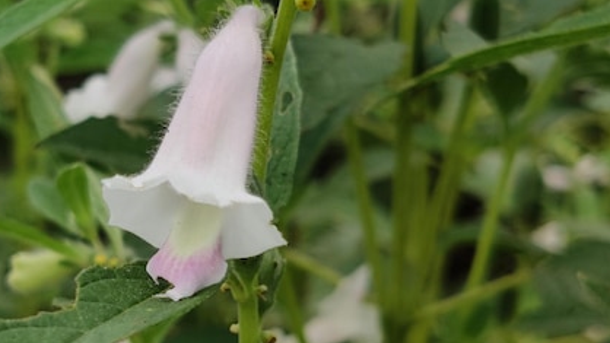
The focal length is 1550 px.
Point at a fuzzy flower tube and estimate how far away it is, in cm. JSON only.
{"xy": [203, 170], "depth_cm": 16.1}
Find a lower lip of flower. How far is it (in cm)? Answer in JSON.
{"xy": [191, 251], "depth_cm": 16.1}
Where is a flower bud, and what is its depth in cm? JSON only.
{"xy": [35, 270], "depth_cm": 20.6}
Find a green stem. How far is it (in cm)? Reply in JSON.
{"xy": [402, 177], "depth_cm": 24.1}
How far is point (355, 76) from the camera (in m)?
0.206
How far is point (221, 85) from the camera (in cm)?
16.4
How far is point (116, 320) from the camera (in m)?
0.159
